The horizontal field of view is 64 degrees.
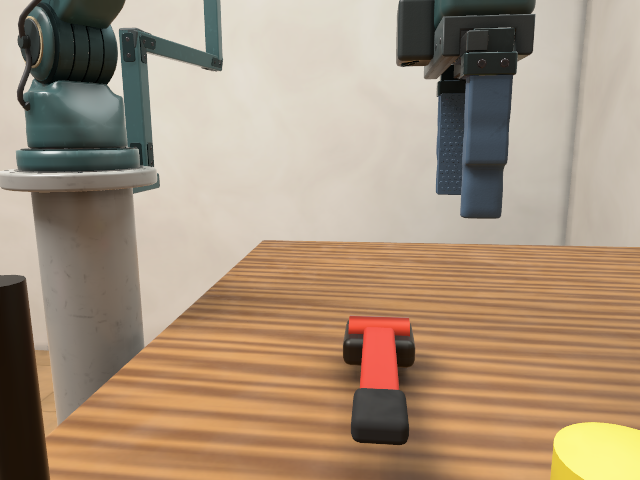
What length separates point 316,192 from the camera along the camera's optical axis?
207.5 centimetres

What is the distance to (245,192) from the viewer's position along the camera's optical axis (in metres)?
2.107

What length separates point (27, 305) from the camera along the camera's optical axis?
0.896ft

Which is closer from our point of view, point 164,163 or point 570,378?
point 570,378

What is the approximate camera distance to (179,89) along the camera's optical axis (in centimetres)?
205.4

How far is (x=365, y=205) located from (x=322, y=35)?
671mm

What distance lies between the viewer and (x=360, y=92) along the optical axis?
6.496 feet

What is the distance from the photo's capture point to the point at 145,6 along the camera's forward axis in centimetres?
200.5

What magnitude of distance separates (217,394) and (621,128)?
1.555 meters

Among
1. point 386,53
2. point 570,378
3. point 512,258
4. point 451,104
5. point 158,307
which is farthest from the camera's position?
point 158,307

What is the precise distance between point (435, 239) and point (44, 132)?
1676 mm

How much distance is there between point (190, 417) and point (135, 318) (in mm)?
265

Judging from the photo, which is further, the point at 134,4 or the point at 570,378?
the point at 134,4

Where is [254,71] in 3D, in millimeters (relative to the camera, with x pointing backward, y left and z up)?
(-2008, 256, 658)

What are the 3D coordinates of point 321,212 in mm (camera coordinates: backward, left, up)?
(-2089, -6, 112)

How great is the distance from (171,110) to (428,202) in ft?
3.592

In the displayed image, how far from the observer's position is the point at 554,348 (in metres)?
0.580

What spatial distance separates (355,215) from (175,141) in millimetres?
793

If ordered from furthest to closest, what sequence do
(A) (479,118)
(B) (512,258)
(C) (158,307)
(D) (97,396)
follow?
1. (C) (158,307)
2. (B) (512,258)
3. (D) (97,396)
4. (A) (479,118)

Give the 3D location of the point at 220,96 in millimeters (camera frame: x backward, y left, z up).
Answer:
(-2041, 395, 570)

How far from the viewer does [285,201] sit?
2096 millimetres

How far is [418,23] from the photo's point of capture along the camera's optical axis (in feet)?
1.002

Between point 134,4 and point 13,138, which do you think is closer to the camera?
point 134,4
